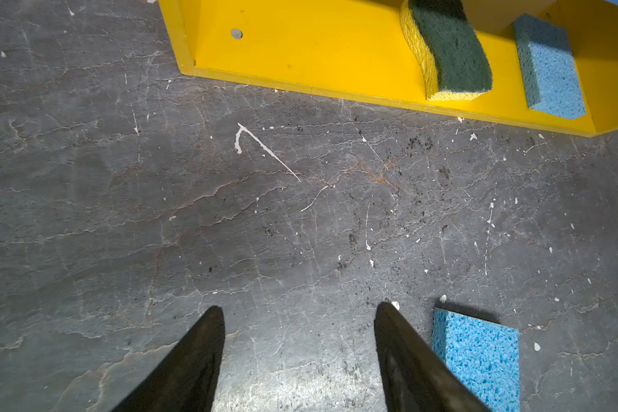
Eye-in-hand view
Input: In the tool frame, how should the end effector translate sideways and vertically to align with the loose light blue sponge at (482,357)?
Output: Right 15.0 centimeters, then down 12.3 centimeters
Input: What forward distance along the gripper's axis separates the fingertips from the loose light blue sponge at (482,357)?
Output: ~5.7 centimeters
